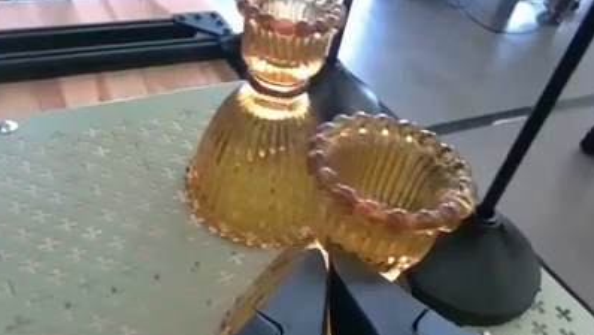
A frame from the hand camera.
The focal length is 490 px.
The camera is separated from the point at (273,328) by 3 inches.
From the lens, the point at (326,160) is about 4 inches away.
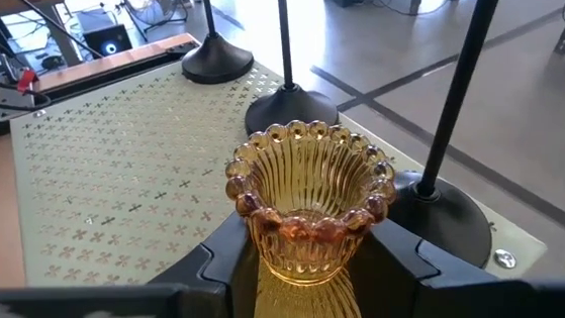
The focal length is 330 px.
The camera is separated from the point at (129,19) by 115 inches.
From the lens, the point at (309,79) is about 90 inches away.
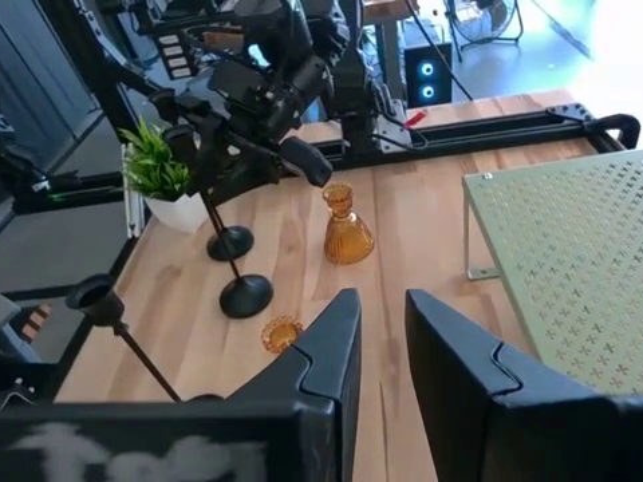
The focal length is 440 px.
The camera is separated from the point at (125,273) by 25 inches.
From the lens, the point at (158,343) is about 21 inches away.
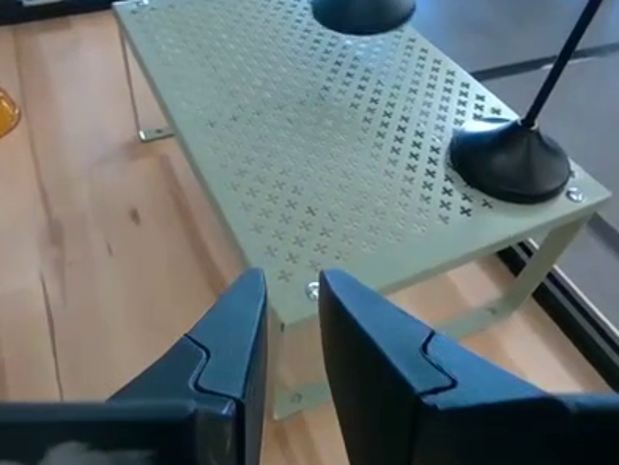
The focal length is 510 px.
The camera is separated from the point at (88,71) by 22 inches.
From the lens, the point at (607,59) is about 96 inches away.
